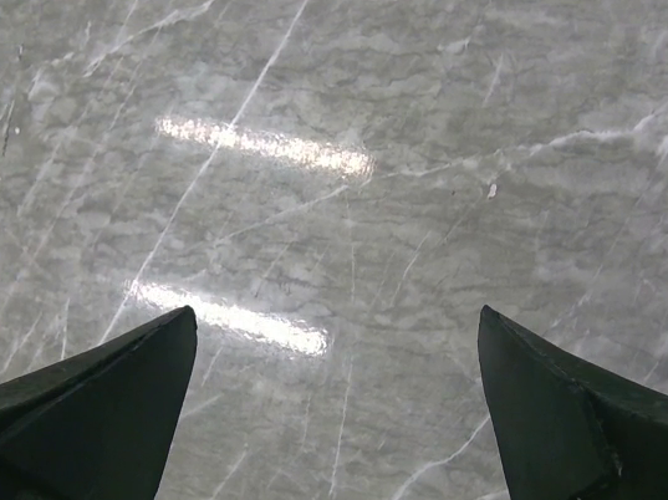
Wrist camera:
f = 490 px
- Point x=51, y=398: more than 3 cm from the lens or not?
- Yes.
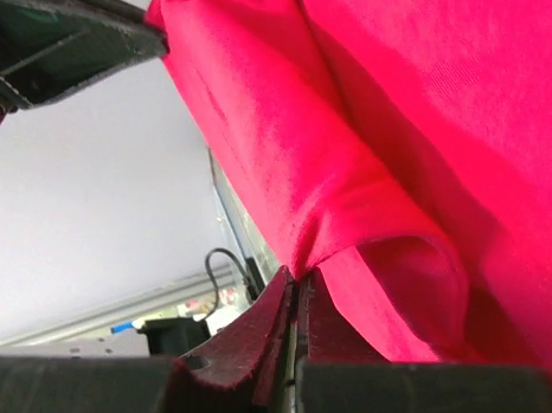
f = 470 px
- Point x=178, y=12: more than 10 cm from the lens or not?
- Yes.
